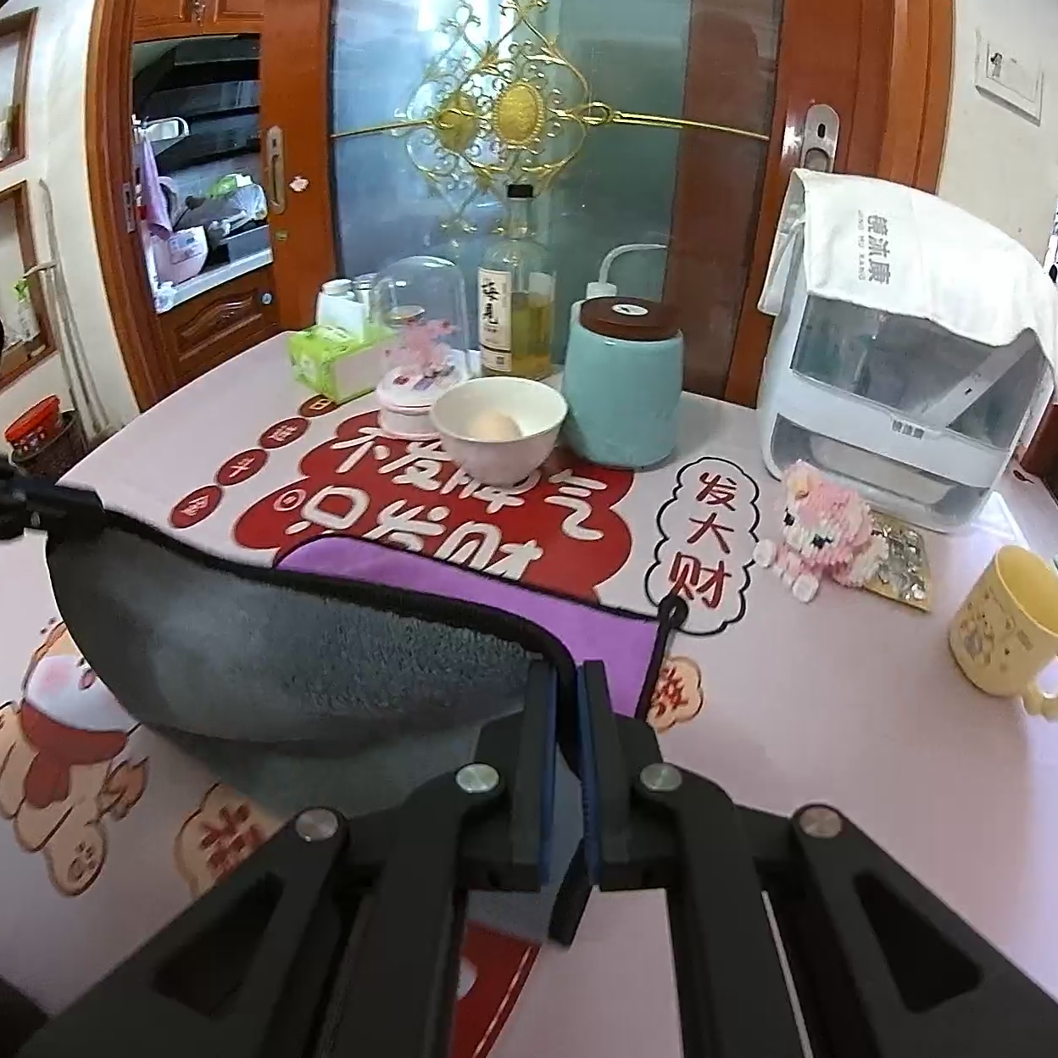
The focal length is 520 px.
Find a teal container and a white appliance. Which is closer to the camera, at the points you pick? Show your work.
Teal container: pixel (626, 348), depth ≈ 39.2 cm
White appliance: pixel (922, 336), depth ≈ 32.4 cm
Comparison: 32.4 < 39.2
Answer: white appliance
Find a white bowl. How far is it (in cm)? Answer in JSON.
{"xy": [536, 405], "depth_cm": 44.8}
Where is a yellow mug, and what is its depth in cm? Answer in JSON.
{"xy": [997, 650], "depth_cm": 26.6}
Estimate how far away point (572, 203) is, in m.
0.53
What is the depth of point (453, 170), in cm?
56.0
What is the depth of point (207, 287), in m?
1.14
